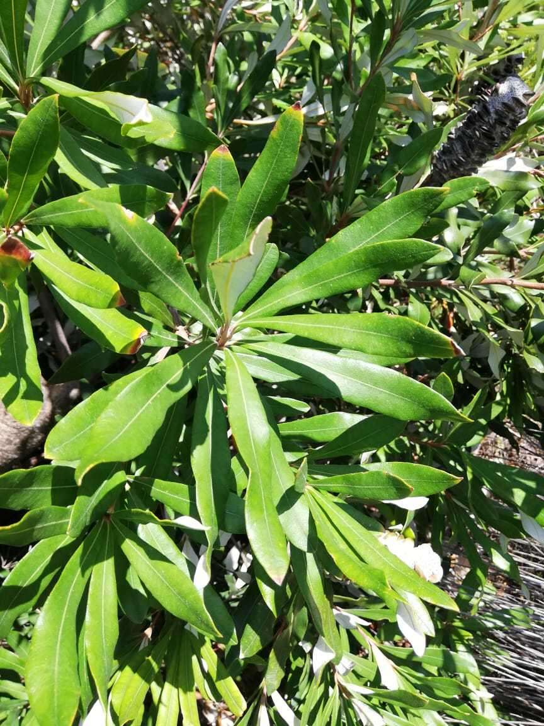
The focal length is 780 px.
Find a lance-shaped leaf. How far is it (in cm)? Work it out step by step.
Location: (257, 466)
Edges: (232, 353), (279, 583)
Apparent span = sqrt((279 - 232)^2 + (583 - 353)^2) = 235 px
Real span ≈ 11.8 cm
Distance from the camera = focal length * real span / apparent span = 780 * 11.8 / 235 = 39.2 cm
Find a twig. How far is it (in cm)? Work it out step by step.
Location: (187, 198)
Edges: (167, 236), (206, 157)
Apparent span = sqrt((206 - 167)^2 + (236 - 157)^2) = 88 px
Real span ≈ 6.4 cm
Distance from the camera = focal length * real span / apparent span = 780 * 6.4 / 88 = 56.7 cm
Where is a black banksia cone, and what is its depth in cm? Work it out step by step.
Location: (483, 124)
Edges: (438, 185), (519, 57)
Apparent span = sqrt((519 - 438)^2 + (185 - 57)^2) = 151 px
Real span ≈ 10.6 cm
Distance from the camera = focal length * real span / apparent span = 780 * 10.6 / 151 = 54.8 cm
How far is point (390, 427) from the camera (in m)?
0.45
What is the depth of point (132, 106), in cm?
38.9
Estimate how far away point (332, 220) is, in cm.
58.7
